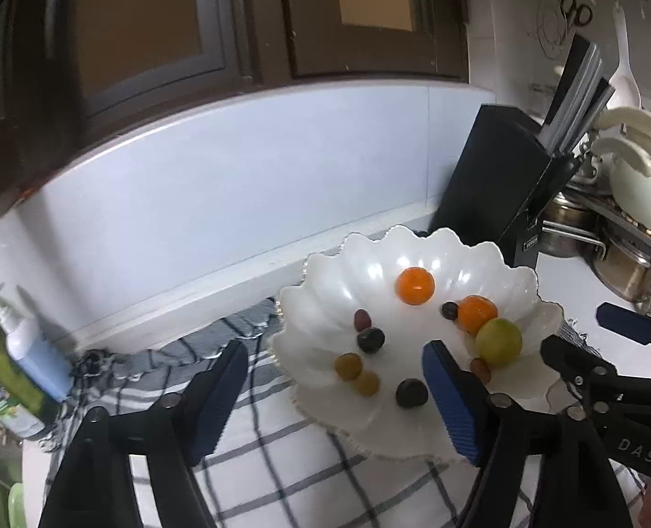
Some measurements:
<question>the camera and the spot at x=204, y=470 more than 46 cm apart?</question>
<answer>No</answer>
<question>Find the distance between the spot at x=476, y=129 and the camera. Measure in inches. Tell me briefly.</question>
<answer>The range from the camera to the spot at x=476, y=129 is 10.8 in.</answer>
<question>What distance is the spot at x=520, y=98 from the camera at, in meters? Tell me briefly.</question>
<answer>Seen from the camera, the spot at x=520, y=98 lies at a depth of 0.394 m.</answer>
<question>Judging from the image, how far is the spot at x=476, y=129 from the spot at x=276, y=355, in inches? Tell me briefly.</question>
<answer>The distance of the spot at x=476, y=129 from the spot at x=276, y=355 is about 12.7 in.</answer>
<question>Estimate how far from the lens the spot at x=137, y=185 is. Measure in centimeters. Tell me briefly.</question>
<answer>The distance from the camera to the spot at x=137, y=185 is 24.2 cm.</answer>
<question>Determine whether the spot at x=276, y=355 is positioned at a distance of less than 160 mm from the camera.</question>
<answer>No</answer>
